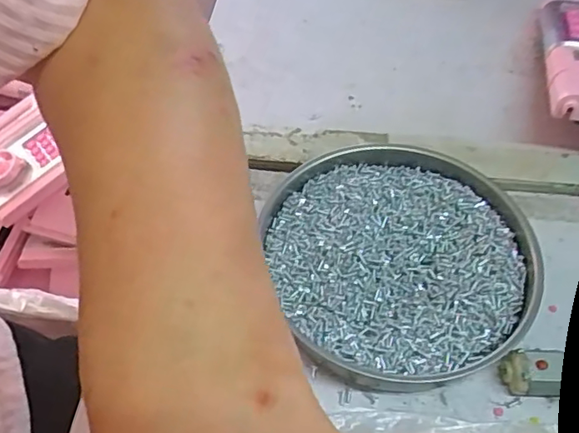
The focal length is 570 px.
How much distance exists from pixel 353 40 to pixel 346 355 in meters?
0.247

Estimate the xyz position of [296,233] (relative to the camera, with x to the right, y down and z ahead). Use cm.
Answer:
(0.4, 0.9, 29.5)

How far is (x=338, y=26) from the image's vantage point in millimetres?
425

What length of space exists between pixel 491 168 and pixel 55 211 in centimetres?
54.2

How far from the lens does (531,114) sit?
0.365 meters

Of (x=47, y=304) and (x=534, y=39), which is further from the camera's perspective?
(x=47, y=304)

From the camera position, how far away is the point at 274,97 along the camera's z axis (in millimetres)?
373

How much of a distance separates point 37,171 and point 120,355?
627 mm

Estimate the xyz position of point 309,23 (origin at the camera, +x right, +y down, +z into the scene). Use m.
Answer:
(0.015, -0.144, 0.426)

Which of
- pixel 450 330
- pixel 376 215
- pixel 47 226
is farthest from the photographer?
pixel 47 226

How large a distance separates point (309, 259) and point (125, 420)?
0.162 metres

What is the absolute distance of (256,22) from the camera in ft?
1.398

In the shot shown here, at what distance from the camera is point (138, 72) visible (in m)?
0.206

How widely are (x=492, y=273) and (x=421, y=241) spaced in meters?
0.039

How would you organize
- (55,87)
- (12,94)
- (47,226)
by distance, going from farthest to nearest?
1. (12,94)
2. (47,226)
3. (55,87)

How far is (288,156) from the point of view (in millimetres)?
343

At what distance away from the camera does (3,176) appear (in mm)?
693

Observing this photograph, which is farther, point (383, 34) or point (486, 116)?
point (383, 34)

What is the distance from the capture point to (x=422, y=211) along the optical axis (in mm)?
307

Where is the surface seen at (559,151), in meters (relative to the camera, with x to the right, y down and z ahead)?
(0.161, -0.039, 0.342)

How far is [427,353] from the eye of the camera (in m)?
0.255
